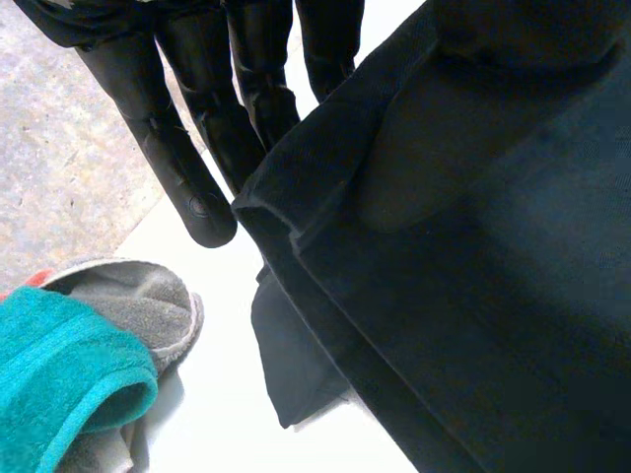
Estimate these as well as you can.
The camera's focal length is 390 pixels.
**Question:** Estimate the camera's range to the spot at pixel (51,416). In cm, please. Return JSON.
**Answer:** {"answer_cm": 23.7}

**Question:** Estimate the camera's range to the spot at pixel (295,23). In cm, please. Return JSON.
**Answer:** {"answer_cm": 73.4}

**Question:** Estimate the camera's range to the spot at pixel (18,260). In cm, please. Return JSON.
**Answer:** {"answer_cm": 59.5}

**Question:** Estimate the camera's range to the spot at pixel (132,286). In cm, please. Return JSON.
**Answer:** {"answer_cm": 36.1}

